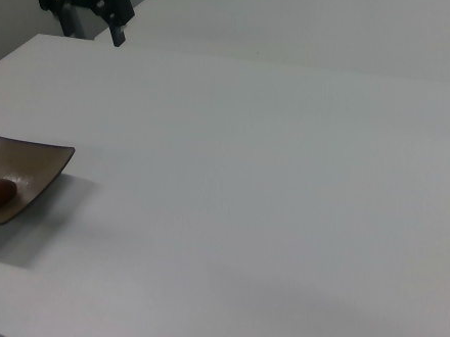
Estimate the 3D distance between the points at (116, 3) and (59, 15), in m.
0.125
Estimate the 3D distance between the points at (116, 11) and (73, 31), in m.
0.127
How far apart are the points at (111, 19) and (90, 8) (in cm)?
3.4
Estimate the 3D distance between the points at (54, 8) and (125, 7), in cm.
11.8
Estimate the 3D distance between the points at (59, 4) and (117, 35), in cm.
9.5
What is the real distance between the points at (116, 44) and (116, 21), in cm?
4.0
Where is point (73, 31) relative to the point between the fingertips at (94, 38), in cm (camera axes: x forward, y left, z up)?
1.8, 3.8, 1.3
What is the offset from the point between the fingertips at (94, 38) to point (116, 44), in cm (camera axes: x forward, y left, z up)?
-2.8, -3.9, -1.2
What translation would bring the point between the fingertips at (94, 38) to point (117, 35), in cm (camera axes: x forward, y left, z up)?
-3.6, -4.2, 0.1
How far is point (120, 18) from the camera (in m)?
0.887
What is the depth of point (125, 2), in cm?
88.7
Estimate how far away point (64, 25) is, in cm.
95.3
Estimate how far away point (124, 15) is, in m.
0.893
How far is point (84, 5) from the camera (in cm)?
90.2
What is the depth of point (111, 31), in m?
0.912
